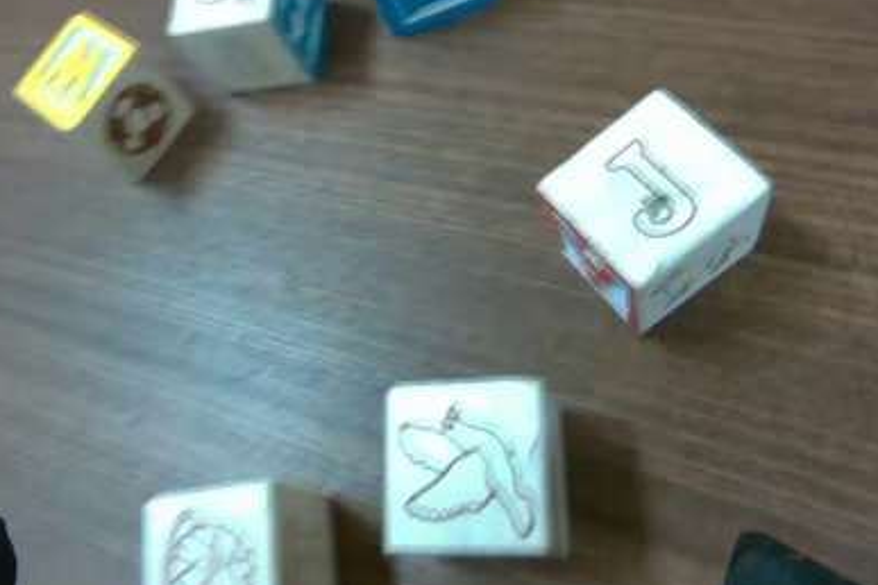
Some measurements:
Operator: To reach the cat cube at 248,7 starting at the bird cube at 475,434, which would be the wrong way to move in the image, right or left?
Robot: right
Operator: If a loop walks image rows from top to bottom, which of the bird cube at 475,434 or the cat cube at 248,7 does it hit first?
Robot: the cat cube
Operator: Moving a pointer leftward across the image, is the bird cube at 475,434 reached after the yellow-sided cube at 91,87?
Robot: no
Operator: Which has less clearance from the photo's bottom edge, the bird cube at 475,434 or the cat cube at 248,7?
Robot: the bird cube
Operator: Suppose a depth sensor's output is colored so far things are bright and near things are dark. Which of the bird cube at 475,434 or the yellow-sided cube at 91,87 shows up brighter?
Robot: the yellow-sided cube
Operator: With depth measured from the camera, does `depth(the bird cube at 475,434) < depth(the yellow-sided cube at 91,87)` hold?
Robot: yes
